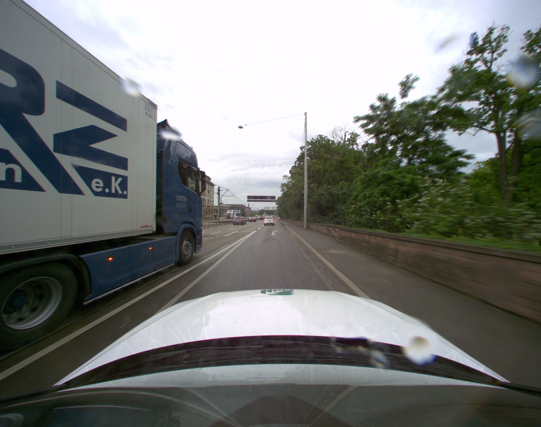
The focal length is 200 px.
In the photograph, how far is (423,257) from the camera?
14.9ft

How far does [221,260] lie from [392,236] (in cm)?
526

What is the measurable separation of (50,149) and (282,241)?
9.50 metres

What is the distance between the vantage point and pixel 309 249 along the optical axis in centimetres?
848

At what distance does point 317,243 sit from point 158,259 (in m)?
6.84

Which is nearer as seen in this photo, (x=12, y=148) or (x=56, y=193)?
(x=12, y=148)

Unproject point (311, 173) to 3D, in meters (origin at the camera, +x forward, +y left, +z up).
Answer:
(23.59, -4.34, 4.51)

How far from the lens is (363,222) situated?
10.0 m

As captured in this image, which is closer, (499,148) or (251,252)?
(251,252)

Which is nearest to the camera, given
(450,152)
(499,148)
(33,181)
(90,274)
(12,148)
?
(12,148)

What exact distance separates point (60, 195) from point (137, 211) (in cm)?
153

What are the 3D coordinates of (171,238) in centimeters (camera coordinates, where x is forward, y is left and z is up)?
(538, 272, -68)

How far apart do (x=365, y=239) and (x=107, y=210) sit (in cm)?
740

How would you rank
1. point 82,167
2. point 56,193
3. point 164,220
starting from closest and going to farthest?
1. point 56,193
2. point 82,167
3. point 164,220

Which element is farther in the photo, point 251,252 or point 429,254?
point 251,252

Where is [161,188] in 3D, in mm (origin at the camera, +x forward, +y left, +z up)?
(5023, 2798, 583)

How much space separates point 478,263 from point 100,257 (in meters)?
6.20

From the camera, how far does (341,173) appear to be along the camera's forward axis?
25647 mm

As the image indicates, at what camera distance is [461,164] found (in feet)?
31.2

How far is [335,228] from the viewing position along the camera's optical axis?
12191mm

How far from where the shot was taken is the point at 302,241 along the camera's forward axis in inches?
415

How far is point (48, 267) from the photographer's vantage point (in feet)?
8.36

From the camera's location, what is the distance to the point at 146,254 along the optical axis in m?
4.43
